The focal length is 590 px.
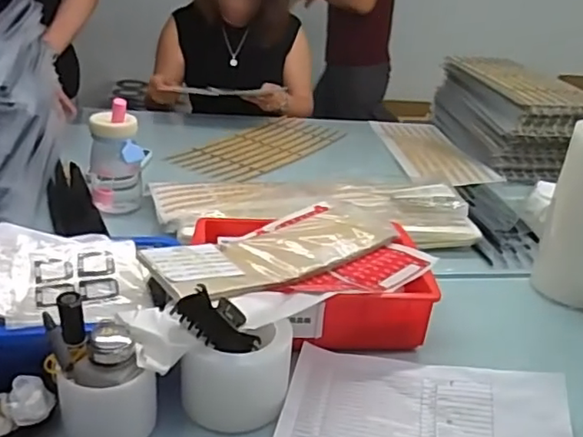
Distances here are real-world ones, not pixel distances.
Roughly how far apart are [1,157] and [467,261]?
0.730 metres

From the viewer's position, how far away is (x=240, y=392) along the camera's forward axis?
59.2 cm

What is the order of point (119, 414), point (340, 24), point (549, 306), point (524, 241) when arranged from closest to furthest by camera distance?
point (119, 414) → point (549, 306) → point (524, 241) → point (340, 24)

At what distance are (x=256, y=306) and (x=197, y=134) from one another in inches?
44.11

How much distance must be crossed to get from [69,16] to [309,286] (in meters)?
1.199

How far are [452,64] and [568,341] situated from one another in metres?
0.939

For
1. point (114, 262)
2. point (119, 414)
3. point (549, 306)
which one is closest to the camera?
point (119, 414)

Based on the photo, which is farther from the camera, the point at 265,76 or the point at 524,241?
the point at 265,76

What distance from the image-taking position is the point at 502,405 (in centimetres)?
62.2

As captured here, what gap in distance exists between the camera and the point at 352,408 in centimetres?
62.0

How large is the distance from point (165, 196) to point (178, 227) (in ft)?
0.333

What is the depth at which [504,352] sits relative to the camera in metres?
0.919

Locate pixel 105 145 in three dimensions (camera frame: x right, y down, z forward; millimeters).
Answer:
(-304, -119, 994)

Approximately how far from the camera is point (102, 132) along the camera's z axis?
0.981 metres

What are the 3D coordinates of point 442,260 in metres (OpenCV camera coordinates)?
(0.265, 0.074, 1.029)

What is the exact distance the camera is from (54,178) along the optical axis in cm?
111.9

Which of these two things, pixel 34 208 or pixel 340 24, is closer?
pixel 34 208

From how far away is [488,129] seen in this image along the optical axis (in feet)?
4.426

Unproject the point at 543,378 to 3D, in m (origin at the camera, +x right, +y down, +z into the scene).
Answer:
(0.276, 0.175, 0.634)

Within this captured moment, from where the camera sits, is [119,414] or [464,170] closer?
[119,414]

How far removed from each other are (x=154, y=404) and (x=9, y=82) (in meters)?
0.503

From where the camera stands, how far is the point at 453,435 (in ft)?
1.954

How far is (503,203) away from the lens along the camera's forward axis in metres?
1.123
